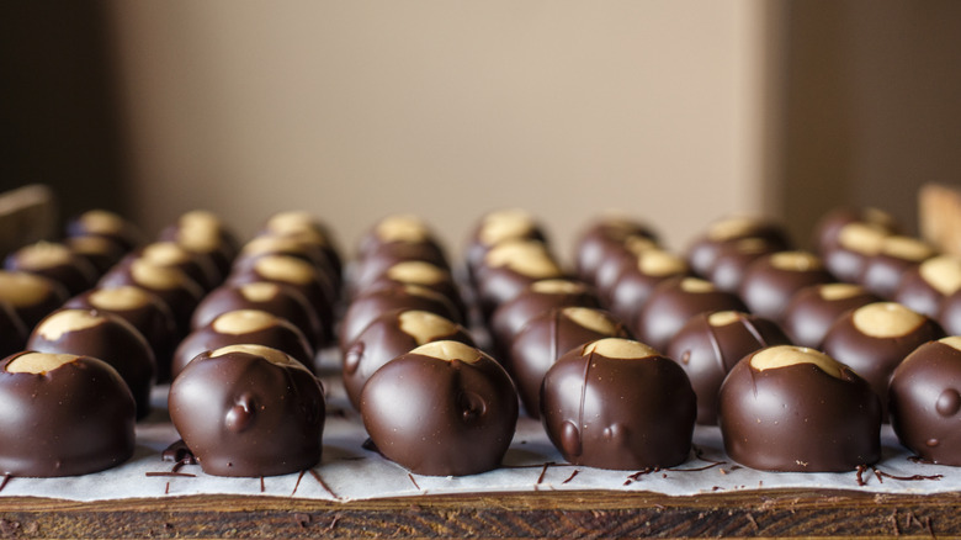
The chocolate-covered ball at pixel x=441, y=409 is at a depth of 30.3 cm.
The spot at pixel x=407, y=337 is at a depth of 34.1 cm.
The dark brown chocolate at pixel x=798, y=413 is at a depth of 30.3 cm.
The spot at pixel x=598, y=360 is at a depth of 31.3 cm.
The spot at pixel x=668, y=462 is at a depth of 31.0 cm.
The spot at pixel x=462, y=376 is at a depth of 30.8 cm.
